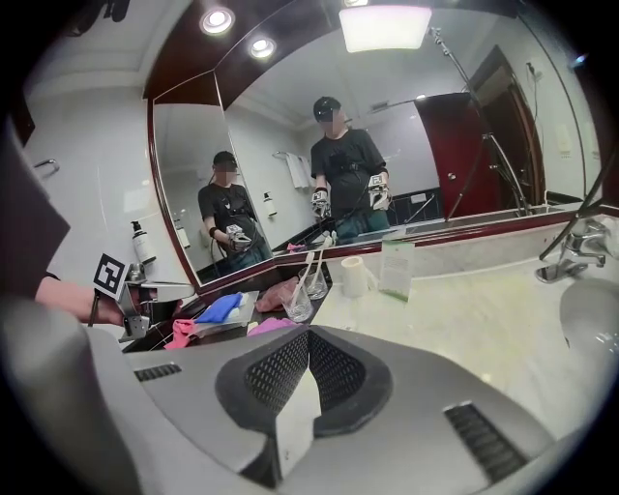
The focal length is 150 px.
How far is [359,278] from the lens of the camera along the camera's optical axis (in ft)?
1.27

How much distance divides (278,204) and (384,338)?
1.10 metres

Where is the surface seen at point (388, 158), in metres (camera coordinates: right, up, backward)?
(1.164, 1.417, -1.851)

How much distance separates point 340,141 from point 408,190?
1720mm

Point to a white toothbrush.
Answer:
(305,274)

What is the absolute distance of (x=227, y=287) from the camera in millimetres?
578

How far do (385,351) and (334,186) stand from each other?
1053 mm

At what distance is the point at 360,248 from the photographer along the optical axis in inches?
16.50

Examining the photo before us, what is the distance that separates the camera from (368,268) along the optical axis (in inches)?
16.49

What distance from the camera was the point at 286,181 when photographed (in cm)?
124.3

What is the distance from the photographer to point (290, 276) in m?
0.60

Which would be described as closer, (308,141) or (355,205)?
(355,205)

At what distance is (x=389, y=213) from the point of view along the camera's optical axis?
2239 millimetres

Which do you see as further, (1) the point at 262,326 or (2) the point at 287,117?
(2) the point at 287,117

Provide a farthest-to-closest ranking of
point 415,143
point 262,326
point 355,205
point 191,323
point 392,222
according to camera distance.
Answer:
point 392,222, point 415,143, point 355,205, point 191,323, point 262,326

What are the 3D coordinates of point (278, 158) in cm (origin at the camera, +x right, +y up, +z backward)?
(-30.7, 84.6, -117.7)

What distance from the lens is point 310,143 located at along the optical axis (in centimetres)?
161.1

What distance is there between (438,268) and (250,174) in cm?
113.0
